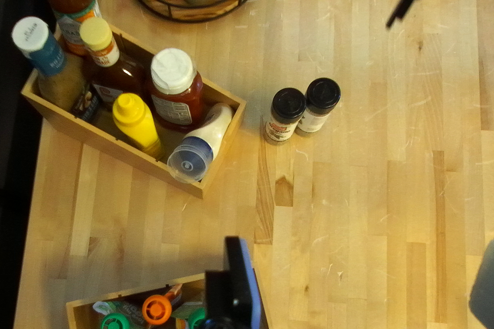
Operator: Counting sideways only, which of the black-capped spice jar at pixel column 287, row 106 or the orange cap at pixel column 157, row 307 sits farther from the left side of the frame?
Robot: the black-capped spice jar
Operator: Which direction, left or right, should a viewer glance to move from the black-capped spice jar over to the yellow bottle at pixel column 133, row 119 in this picture?
Robot: left
